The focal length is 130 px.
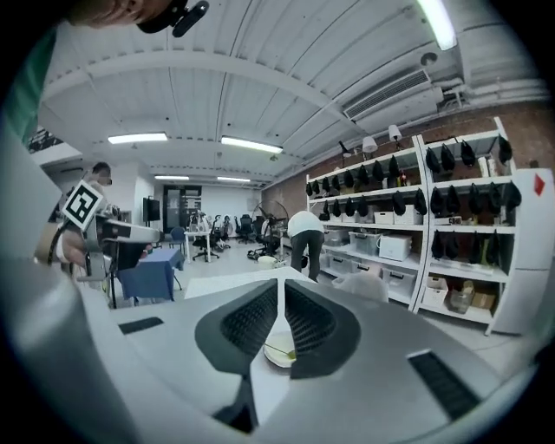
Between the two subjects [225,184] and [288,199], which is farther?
[225,184]

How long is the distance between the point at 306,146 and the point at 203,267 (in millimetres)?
4137

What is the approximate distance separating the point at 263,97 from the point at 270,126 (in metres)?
0.773

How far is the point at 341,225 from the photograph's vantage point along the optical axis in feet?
6.891

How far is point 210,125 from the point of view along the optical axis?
86.82 inches

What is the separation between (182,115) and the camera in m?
1.746

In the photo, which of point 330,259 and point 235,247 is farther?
point 235,247

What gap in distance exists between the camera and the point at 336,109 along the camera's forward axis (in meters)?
1.639

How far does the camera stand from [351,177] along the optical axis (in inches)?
72.79

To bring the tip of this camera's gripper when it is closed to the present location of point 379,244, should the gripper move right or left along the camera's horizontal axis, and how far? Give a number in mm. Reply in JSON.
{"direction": "right", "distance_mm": 1386}

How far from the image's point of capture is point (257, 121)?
2265 mm

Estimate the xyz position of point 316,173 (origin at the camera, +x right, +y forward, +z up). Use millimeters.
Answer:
(1064, 3560, 1272)

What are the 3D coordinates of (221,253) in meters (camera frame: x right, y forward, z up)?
(-1.912, 4.035, -1.162)

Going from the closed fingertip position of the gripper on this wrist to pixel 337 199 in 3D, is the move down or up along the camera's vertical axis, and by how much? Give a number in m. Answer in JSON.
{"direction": "up", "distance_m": 0.367}

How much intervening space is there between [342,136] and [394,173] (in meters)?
1.954

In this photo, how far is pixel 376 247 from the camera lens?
156.0cm

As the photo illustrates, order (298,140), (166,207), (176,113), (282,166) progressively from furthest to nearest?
(166,207) → (282,166) → (298,140) → (176,113)

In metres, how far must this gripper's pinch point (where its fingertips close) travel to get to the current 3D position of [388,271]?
2.070

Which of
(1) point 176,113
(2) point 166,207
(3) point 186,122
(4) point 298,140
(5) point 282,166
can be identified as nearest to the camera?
(1) point 176,113

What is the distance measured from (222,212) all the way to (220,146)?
11.493ft

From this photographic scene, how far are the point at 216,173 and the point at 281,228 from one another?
10.926ft

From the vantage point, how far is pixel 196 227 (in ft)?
9.661

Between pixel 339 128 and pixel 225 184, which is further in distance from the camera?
pixel 225 184

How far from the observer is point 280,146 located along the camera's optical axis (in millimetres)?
2639

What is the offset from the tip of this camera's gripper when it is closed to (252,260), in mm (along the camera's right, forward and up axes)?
(-750, 3450, -1137)

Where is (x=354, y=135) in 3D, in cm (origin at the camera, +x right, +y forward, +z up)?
(173.3, 251.3, 192.5)

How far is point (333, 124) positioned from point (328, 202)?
165.3 centimetres
